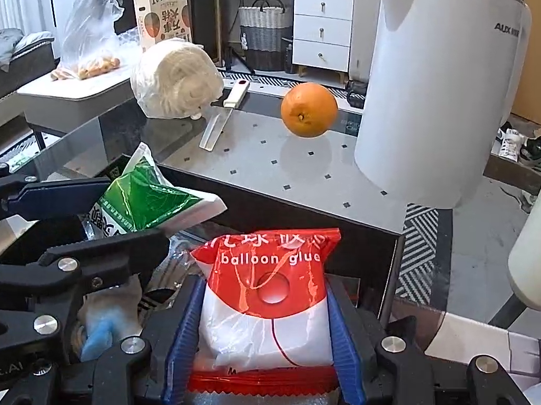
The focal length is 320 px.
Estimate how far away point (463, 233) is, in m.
0.252
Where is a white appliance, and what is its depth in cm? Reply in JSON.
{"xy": [453, 19], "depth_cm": 17.9}
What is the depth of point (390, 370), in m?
0.071
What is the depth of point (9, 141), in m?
1.352
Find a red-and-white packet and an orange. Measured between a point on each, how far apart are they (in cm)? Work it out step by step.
Red-and-white packet: at (263, 314), depth ≈ 10.4 cm
Orange: at (310, 110), depth ≈ 33.5 cm
Difference across the image ≈ 14.7 cm
Depth difference = 33.5 - 10.4 = 23.1 cm
Straight-line distance = √(difference across the image² + depth difference²) = √(14.7² + 23.1²) = 27.4 cm
